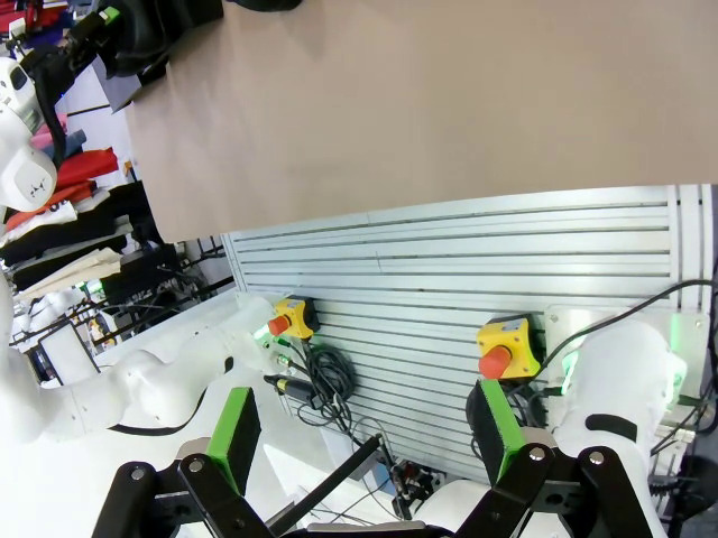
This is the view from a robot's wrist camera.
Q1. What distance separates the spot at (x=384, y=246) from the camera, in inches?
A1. 27.6 in

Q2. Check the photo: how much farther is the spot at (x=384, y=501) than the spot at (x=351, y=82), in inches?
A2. 16.9 in

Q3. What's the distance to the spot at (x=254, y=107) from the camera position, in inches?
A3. 22.4 in

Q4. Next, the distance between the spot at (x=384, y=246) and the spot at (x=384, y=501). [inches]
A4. 24.3 in

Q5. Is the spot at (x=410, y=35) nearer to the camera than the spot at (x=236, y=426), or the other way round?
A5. the spot at (x=236, y=426)

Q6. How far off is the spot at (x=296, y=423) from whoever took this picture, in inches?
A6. 45.9 in

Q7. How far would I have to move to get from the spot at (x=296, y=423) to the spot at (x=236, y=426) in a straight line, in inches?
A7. 44.4 in

